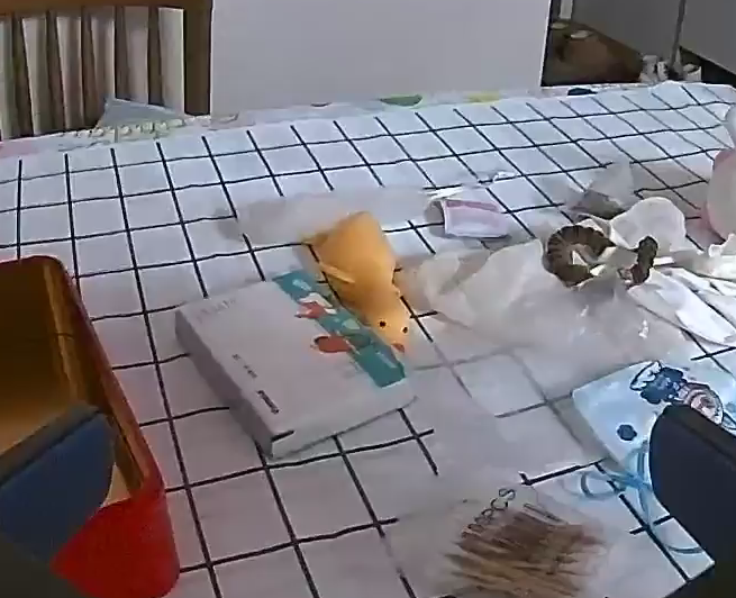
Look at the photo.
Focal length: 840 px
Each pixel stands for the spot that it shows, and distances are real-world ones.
Query: Length of the straight line joining point (x=566, y=386) and point (x=147, y=255)?
Result: Approximately 0.279 metres
Query: What is the distance between the camera and point (x=459, y=573)?
Result: Approximately 0.337 metres
Query: Work out how far point (x=147, y=255) is from the camera's viewpoint.
Result: Approximately 0.542 metres
Query: Give the range difference of point (x=620, y=35) relative to point (x=637, y=573).
Result: Approximately 2.739 metres
